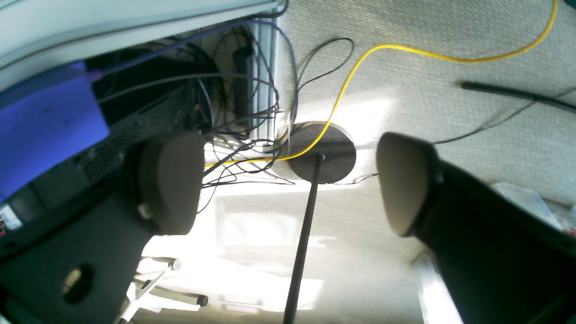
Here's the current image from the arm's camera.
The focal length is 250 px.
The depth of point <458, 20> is 50 cm.
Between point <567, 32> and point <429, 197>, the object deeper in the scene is point <567, 32>.
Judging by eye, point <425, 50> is 54 cm from the camera.
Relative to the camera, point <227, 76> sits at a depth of 63 cm.
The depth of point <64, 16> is 13 cm.
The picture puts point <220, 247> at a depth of 111 cm.
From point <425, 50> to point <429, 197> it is 60 cm.
